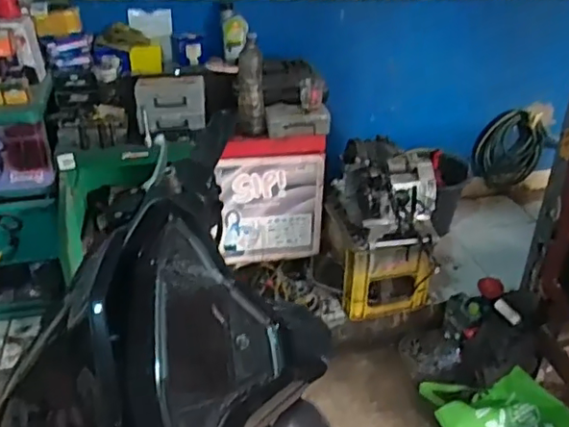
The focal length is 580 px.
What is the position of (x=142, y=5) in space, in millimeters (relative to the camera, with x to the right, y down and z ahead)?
(-446, -657, 1868)

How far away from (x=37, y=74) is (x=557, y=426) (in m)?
1.795

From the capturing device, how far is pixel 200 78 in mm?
1699

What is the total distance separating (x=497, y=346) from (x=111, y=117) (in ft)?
4.316

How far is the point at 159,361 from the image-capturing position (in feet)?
1.549

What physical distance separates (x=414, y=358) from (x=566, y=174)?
739mm

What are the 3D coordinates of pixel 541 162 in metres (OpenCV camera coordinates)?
(1.053, -0.211, 2.324)

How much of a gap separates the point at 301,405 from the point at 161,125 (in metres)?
1.073

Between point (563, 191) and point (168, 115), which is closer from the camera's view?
point (563, 191)

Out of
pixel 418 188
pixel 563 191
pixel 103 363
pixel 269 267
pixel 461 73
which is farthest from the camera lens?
pixel 461 73

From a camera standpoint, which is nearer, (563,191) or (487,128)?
(563,191)

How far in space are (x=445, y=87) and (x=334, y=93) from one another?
1.407 ft

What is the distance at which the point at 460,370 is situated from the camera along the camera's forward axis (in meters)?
1.743

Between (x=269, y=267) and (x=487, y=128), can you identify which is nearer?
(x=269, y=267)

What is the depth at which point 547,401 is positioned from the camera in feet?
5.464

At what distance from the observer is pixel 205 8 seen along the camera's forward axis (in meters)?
1.877

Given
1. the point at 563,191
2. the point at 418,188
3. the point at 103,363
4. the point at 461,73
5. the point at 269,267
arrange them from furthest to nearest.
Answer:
1. the point at 461,73
2. the point at 269,267
3. the point at 418,188
4. the point at 563,191
5. the point at 103,363

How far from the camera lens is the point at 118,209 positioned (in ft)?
1.984

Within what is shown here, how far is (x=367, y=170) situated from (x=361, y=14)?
0.678 metres

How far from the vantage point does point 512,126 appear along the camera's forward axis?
7.313 feet

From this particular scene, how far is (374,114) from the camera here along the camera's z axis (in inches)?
87.67

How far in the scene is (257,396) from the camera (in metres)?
0.500

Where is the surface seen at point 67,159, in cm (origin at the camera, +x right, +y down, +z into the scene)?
(-61.8, -15.5, 170.5)
